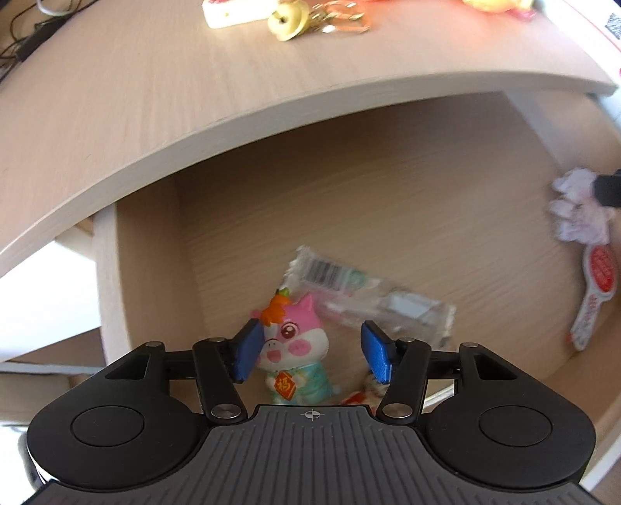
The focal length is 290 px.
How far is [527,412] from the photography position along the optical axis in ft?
0.170

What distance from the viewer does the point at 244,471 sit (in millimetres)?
45

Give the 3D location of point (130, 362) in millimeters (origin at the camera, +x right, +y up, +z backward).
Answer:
(-58, -32, -80)

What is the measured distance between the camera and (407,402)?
6.6 cm

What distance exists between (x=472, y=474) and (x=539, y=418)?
0.027m

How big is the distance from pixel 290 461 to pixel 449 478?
0.101ft

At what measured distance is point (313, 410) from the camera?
0.064 metres

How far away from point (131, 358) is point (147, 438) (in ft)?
0.135

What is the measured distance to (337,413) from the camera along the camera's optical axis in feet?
0.206

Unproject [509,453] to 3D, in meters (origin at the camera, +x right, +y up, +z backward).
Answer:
(0.042, -0.040, -0.042)

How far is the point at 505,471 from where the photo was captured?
0.037 metres

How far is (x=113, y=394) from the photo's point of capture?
0.197ft

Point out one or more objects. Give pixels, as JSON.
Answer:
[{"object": "pink pig figurine", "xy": [295, 350]}, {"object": "open drawer", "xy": [113, 280]}, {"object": "red-and-white tag", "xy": [594, 295]}, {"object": "barcode", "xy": [325, 274]}]

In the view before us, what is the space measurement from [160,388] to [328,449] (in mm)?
47

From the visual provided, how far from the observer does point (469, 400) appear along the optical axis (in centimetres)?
6.2
